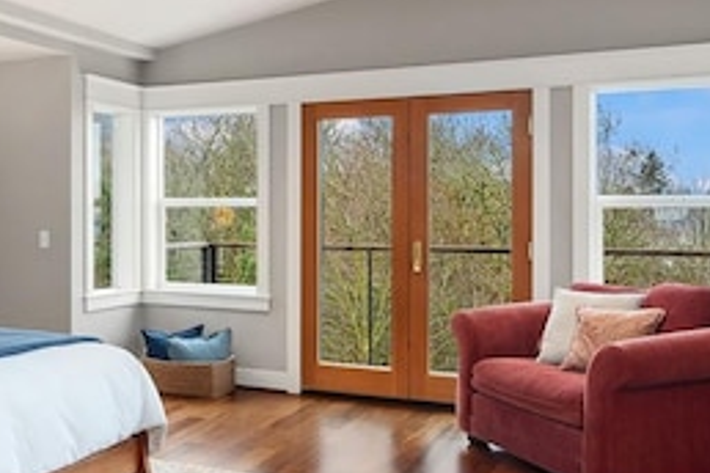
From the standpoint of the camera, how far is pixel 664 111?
5620 millimetres

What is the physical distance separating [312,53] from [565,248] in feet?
6.37

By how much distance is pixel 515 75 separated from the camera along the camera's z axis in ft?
18.8

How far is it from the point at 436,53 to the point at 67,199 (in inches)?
94.8

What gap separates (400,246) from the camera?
6.04 meters

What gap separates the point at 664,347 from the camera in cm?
413

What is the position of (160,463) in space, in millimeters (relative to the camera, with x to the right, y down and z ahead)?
(-910, 1065, 4435)

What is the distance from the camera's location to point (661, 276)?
562 centimetres

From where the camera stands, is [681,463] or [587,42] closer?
[681,463]

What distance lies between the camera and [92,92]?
5.92 metres

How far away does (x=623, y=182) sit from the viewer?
224 inches

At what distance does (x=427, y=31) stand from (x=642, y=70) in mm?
1213

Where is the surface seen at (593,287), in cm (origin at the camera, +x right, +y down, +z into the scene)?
(116, 25, 520)

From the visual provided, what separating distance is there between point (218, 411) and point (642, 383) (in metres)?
2.53

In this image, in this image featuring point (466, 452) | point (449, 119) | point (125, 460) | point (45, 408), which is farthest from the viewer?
point (449, 119)

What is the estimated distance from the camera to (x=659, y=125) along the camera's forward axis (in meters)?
5.63

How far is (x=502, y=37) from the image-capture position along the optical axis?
582 cm

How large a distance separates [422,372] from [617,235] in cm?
137

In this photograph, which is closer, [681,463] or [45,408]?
[45,408]

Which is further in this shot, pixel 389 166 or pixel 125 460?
pixel 389 166

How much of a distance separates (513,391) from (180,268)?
279 cm

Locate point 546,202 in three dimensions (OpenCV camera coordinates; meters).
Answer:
(1.04, -0.20, 5.72)

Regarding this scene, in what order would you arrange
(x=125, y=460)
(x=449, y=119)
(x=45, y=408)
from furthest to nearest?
1. (x=449, y=119)
2. (x=125, y=460)
3. (x=45, y=408)
